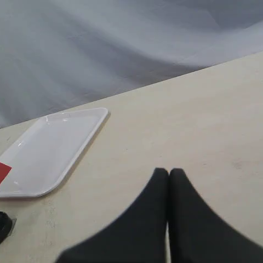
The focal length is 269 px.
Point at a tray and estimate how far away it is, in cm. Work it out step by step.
Position in the image: (51, 151)
Opposite edges: (2, 198), (92, 108)
Apparent span = sqrt((92 - 2)^2 + (198 - 108)^2) = 127 px
Physical span ≈ 27.5 cm
Distance from the camera = focal length * physical span / apparent span = 269 * 27.5 / 127 = 58.2 cm
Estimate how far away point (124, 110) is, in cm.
62.4
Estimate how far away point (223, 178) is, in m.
0.371
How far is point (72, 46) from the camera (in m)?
1.157
